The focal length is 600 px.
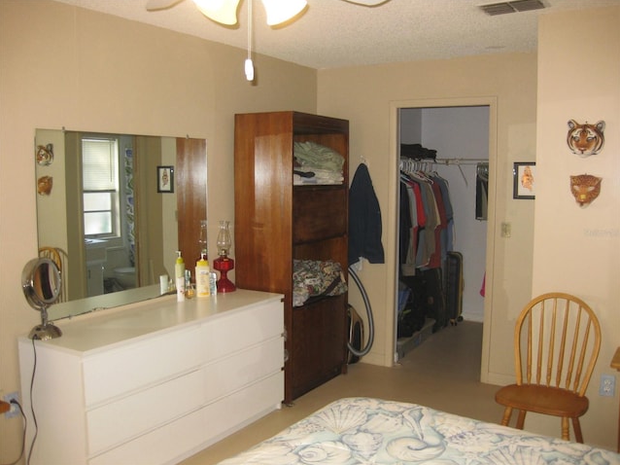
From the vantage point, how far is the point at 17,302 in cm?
285

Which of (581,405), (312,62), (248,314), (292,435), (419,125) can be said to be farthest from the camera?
(419,125)

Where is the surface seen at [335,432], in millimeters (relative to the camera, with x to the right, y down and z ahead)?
(96, 747, 2230)

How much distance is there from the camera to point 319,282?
4.23m

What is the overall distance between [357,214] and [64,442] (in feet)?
9.27

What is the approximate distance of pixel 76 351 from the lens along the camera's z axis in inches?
103

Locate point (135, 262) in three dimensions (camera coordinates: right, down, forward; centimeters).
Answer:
(-101, 17, 345)

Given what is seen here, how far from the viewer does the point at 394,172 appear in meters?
4.76

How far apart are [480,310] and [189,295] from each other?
3665 millimetres

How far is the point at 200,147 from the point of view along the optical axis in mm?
3836

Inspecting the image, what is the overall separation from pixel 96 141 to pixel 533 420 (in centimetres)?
291

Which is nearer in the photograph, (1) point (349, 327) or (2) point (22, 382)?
(2) point (22, 382)

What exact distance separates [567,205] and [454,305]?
3029mm

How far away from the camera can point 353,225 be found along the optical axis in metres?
4.86

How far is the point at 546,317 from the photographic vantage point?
3385 millimetres

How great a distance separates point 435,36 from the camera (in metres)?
3.74

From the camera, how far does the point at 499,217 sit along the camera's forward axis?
440cm

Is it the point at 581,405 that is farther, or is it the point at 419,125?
the point at 419,125

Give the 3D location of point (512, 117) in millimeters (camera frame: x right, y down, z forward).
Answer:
(1470, -835, 4324)

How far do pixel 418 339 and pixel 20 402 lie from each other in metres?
3.53

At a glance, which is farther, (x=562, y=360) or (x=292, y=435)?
(x=562, y=360)

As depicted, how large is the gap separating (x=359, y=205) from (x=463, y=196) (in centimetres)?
189

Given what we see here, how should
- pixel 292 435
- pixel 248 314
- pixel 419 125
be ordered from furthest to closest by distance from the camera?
pixel 419 125 > pixel 248 314 > pixel 292 435
